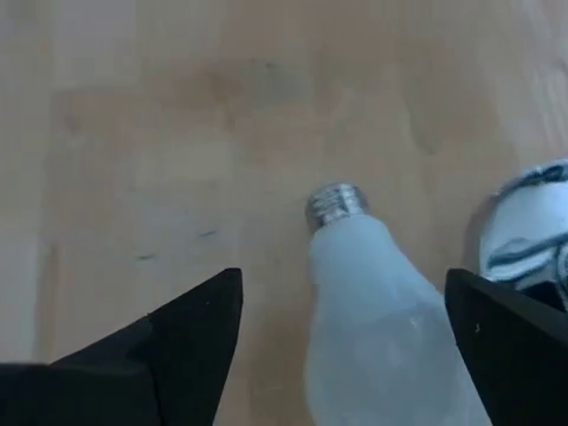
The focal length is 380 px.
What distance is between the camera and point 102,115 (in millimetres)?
191

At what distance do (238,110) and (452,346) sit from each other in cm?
13.8

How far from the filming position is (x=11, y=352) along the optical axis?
161mm

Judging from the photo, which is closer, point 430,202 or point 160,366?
point 160,366

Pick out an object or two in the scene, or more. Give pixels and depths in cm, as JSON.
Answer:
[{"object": "bulb", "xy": [379, 309], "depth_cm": 11.6}]

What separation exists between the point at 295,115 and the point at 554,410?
0.502 feet

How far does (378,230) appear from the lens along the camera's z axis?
139mm

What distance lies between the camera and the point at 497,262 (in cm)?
14.6

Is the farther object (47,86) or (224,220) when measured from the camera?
(47,86)

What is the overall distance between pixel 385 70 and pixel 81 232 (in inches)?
6.41

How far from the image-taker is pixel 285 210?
17.2 centimetres

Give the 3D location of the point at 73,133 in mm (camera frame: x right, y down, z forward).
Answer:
(-100, -38, 189)

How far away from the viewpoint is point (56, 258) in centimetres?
17.1

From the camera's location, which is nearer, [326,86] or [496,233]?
[496,233]

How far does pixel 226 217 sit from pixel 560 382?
13.5 cm

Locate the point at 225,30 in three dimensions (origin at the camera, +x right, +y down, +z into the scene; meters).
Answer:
(-0.030, -0.096, 0.202)

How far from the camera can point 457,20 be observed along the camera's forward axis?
0.20 meters

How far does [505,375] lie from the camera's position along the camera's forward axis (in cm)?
7.6
